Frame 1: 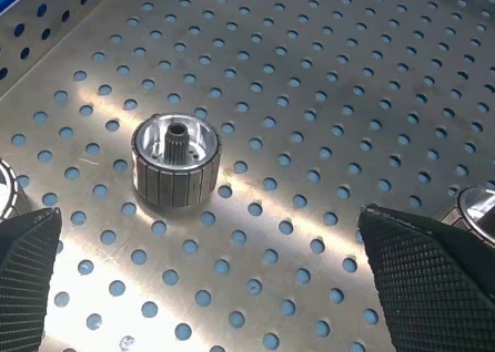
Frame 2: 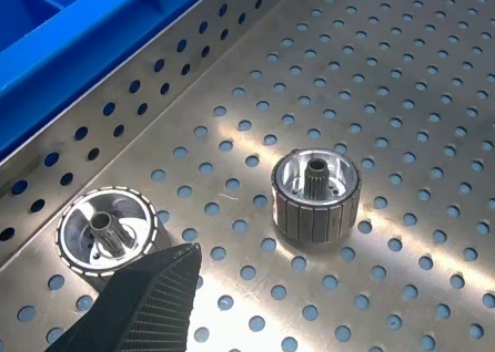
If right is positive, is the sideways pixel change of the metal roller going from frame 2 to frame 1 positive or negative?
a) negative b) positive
a
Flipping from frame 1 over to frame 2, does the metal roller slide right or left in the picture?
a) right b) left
a
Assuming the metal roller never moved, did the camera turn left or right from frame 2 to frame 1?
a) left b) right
b
